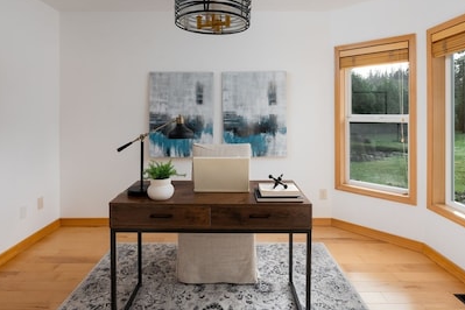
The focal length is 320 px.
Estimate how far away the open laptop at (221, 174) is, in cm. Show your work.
Edges: (192, 174), (249, 175)
True size ≈ 36.3 cm
Apparent size = √((249 - 192)² + (175 - 174)²) = 57 px
Distance from the camera = focal length · true size / apparent size = 320 · 36.3 / 57 = 203.8 cm
